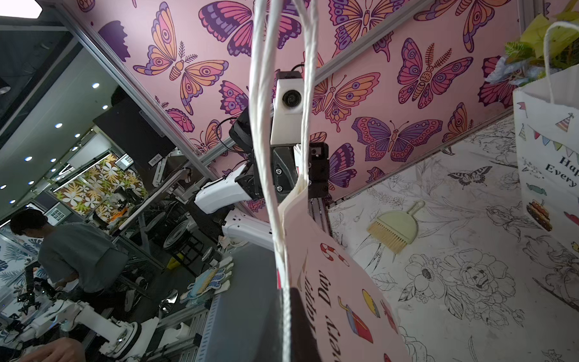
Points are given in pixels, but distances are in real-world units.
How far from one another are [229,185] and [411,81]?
624 mm

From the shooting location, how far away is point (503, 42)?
62.4 centimetres

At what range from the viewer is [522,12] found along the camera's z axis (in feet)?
1.902

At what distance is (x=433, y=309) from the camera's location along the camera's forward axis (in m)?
0.428

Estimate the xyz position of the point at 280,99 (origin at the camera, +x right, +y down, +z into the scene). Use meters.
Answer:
(-0.011, -0.086, 0.245)

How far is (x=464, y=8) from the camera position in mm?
584

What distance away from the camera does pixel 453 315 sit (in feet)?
1.333

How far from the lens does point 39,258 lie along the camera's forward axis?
6.080 feet

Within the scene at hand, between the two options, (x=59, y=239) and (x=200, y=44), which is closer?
(x=200, y=44)

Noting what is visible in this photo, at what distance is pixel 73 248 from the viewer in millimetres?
1943

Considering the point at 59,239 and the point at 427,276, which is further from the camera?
the point at 59,239

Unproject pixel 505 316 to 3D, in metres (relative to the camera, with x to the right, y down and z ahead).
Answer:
(0.357, 0.210, 0.369)

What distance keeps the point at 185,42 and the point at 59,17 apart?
12.28 inches

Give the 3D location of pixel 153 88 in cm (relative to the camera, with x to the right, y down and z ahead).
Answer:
(-42.6, -26.8, 66.1)

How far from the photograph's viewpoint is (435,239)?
1.700 feet

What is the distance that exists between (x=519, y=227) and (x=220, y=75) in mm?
800

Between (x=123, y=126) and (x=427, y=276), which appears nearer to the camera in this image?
(x=427, y=276)

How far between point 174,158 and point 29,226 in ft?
6.712

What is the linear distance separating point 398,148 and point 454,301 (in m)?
0.487

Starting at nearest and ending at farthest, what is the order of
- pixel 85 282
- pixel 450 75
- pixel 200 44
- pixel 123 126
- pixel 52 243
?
1. pixel 200 44
2. pixel 450 75
3. pixel 123 126
4. pixel 52 243
5. pixel 85 282

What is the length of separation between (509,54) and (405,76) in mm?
259

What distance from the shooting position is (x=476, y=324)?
38.2 centimetres

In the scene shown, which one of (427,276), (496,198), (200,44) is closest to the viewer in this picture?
(427,276)
